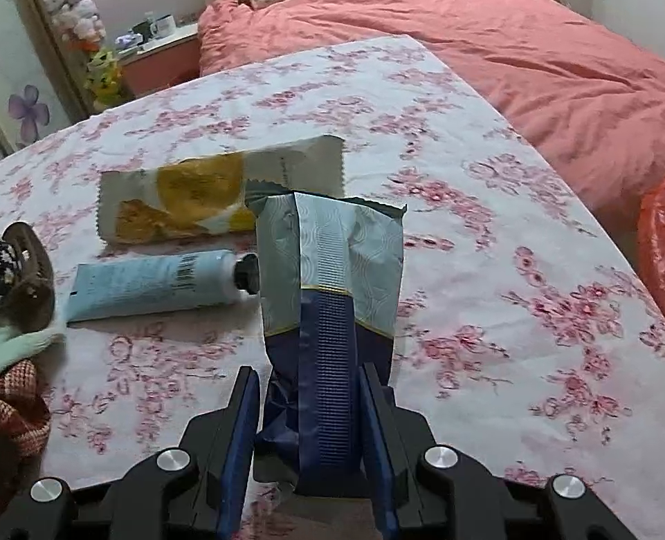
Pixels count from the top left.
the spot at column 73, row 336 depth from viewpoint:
18.6 centimetres.
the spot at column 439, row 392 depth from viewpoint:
14.4 centimetres.
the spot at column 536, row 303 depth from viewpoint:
16.1 centimetres.
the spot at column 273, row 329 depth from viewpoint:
12.2 centimetres.
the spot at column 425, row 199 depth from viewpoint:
21.3 centimetres.
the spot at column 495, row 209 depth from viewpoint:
20.1 centimetres.
